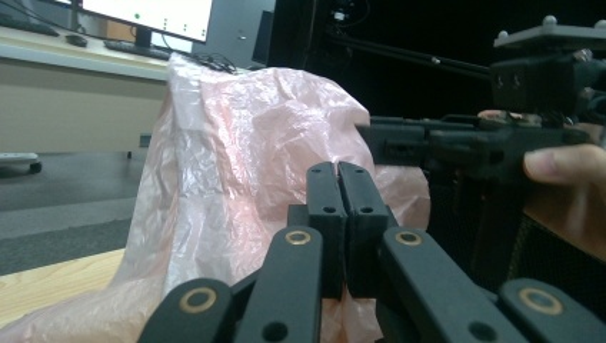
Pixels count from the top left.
Operator: What's the as-the-crow-flies distance from the point at (166, 33) to the crumpled pink plastic bag at (236, 143)? I need it in meters.
Robot: 1.75 m
Operator: I need to know: is the point at (27, 139) over 0.88 m from the camera? Answer yes or no.
Robot: yes
Operator: Which of the point at (97, 226) and the crumpled pink plastic bag at (236, 143) is at the front, depth-wise?
Robot: the crumpled pink plastic bag at (236, 143)
Operator: Where along the depth axis is the point at (40, 200), counting from the camera? I need it in meters.
Robot: 1.42 m
Operator: Could you estimate how far the point at (205, 145) is from the camera? I need it in meters.
Robot: 0.17 m
